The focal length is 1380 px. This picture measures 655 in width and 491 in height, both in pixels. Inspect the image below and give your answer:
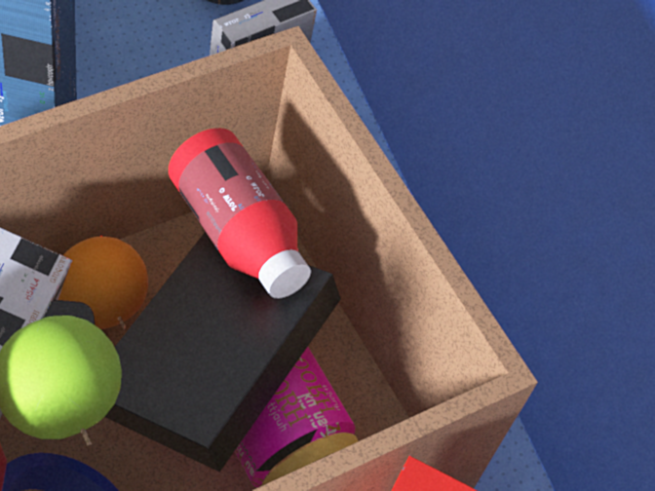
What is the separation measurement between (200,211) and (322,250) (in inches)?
6.00

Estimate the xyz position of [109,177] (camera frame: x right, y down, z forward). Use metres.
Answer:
(-0.152, -0.047, 0.957)

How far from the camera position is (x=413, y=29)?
1.697 metres

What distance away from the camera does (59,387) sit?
769mm

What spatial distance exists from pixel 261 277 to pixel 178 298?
0.070m

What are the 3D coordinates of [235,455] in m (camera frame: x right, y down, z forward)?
(-0.064, 0.145, 0.953)

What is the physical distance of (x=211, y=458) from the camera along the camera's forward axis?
2.748 ft

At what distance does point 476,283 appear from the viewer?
5.587ft

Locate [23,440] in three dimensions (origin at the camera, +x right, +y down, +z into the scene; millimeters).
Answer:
(-207, 133, 936)

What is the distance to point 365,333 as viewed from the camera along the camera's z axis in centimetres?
100.5

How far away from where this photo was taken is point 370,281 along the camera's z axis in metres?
0.961

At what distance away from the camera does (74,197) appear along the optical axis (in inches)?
37.58

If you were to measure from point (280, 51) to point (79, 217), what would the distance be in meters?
0.188

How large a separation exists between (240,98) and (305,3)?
13.6 cm

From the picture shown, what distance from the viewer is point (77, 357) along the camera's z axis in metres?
0.776

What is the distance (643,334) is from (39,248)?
0.689 metres

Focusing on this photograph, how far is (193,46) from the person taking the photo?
114.5cm
